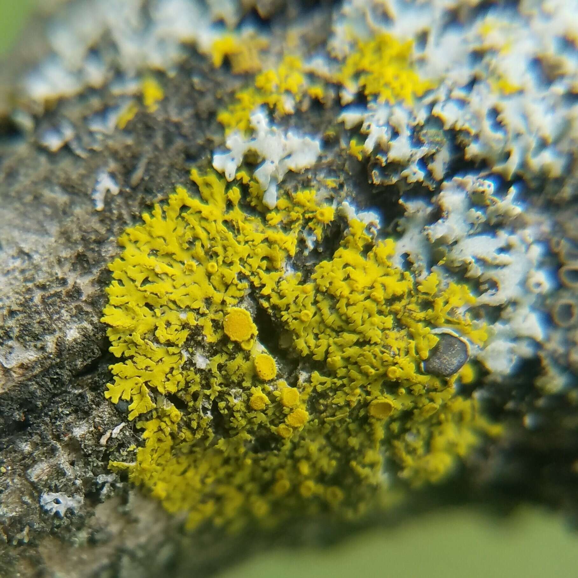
Input: open gripper how much for the crustose lichen at column 249, row 390?
Output: 0.6 in
Input: What depth does the camera see the crustose lichen at column 249, row 390 at?
Output: 1.0 in
